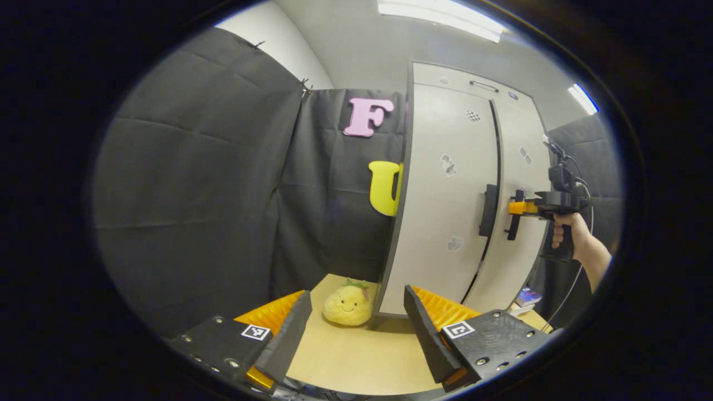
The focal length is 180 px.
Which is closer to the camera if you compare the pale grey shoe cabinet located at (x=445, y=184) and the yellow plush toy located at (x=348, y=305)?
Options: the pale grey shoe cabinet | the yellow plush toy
the pale grey shoe cabinet
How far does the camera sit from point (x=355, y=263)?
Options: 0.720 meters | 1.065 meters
1.065 meters
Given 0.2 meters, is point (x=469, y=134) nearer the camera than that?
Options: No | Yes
No
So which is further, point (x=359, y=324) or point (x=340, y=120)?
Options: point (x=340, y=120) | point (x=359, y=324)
point (x=340, y=120)
